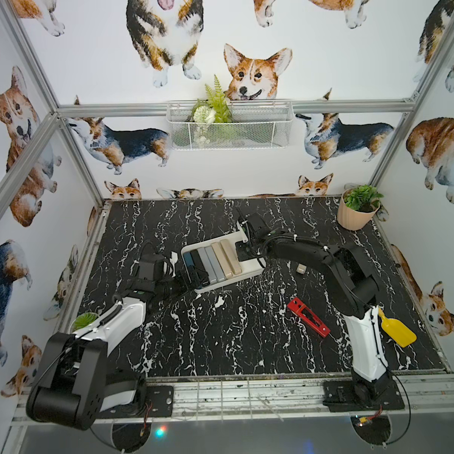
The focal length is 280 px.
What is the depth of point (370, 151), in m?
1.12
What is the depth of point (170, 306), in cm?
92.7
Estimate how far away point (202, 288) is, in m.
0.94
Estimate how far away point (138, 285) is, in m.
0.71
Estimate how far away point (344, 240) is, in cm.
109.8
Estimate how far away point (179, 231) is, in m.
1.13
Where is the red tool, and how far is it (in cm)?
(296, 305), 90.7 cm
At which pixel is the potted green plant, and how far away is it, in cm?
(358, 205), 103.2 cm
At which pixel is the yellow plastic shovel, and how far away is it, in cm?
(396, 328), 87.2 cm
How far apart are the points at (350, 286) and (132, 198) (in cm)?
100.0
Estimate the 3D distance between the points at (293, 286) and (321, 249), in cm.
38.2
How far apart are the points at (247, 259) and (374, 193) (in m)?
0.55
